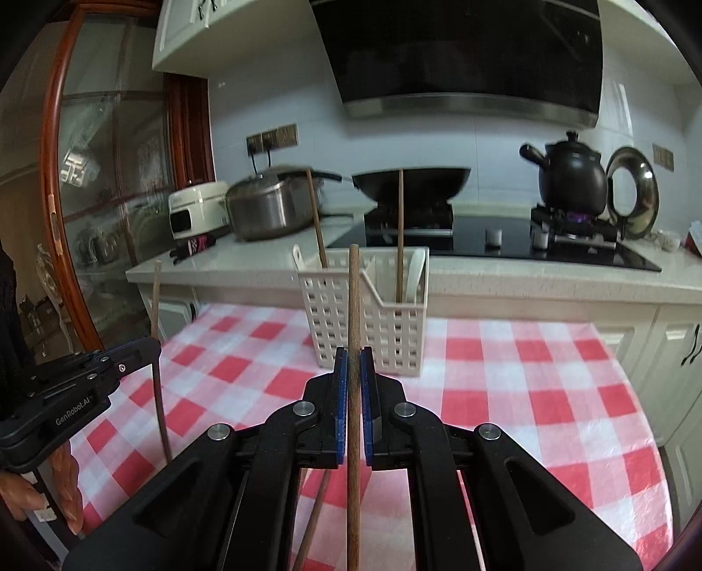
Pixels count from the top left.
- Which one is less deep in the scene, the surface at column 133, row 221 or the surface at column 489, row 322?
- the surface at column 489, row 322
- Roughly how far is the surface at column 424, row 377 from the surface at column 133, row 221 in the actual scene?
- My estimate is 1.222 m.
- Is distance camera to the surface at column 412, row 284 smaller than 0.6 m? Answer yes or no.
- Yes.
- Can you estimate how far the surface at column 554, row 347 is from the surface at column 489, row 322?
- Somewhere around 0.124 m.
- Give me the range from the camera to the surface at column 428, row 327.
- 0.431 m from the camera.
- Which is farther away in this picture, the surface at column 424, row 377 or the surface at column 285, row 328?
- The surface at column 285, row 328 is the farther one.
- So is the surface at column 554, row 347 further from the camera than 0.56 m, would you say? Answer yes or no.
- No.
